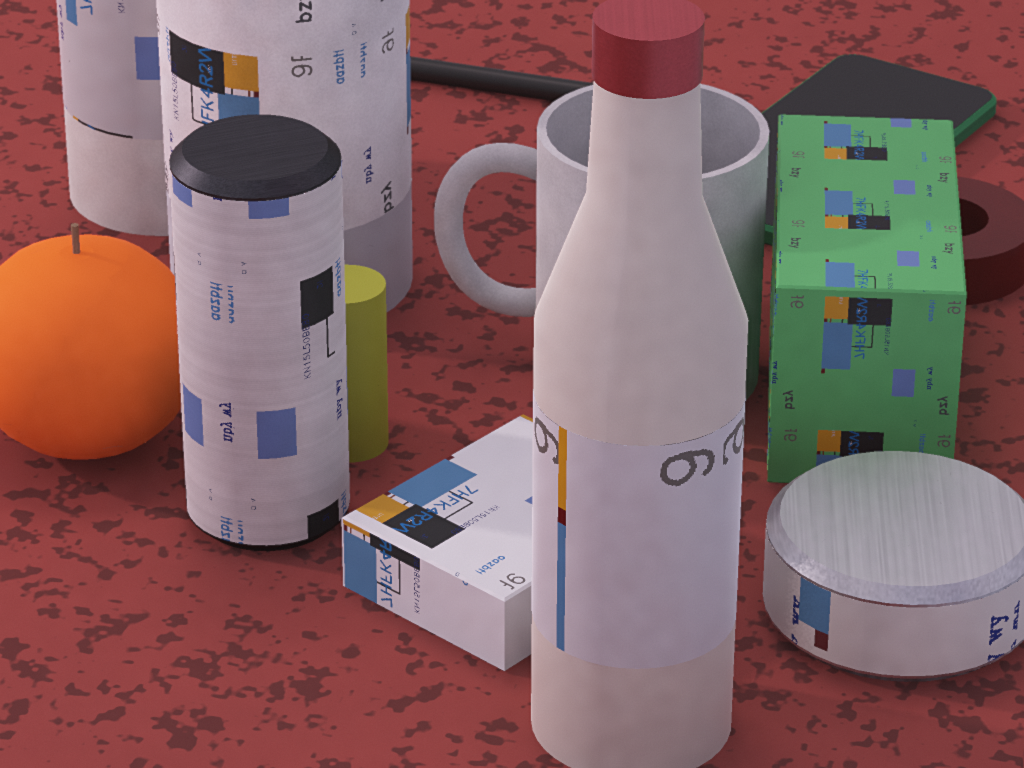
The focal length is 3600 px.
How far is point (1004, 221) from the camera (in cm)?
131.0
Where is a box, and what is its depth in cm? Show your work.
Pixel: (864, 291)
Opposite edges: (770, 298), (965, 302)
Span in pixels = √((965 − 770)² + (302 − 298)²) = 195 px
True span ≈ 6.2 cm
Depth = focal length × true span / span in pixels = 3600 × 6.2 / 195 = 114.5 cm
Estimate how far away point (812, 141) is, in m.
1.241
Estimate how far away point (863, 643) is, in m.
1.086
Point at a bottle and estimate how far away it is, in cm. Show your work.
Pixel: (638, 424)
Opposite edges: (533, 382), (745, 385)
Span in pixels = √((745 − 533)² + (385 − 382)²) = 212 px
True span ≈ 5.9 cm
Depth = focal length × true span / span in pixels = 3600 × 5.9 / 212 = 100.2 cm
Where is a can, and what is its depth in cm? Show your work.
Pixel: (261, 330)
Opposite edges: (253, 114), (268, 550)
Span in pixels = √((268 − 253)² + (550 − 114)²) = 436 px
True span ≈ 14.0 cm
Depth = focal length × true span / span in pixels = 3600 × 14.0 / 436 = 115.6 cm
